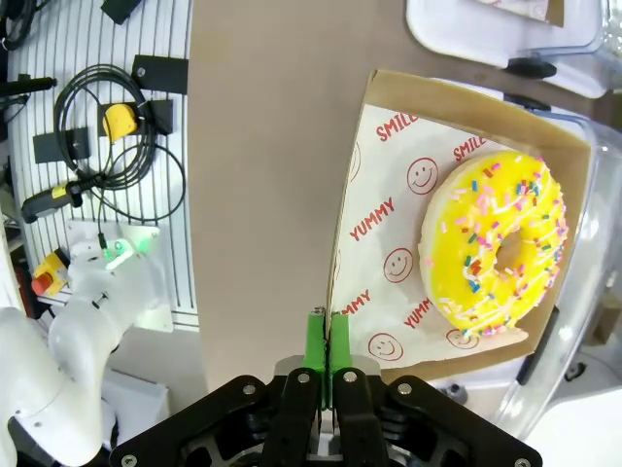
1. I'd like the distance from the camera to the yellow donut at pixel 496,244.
approximately 141 millimetres
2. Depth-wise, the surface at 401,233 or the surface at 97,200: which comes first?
the surface at 401,233
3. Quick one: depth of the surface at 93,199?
approximately 592 millimetres
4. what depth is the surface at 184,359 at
approximately 1713 millimetres
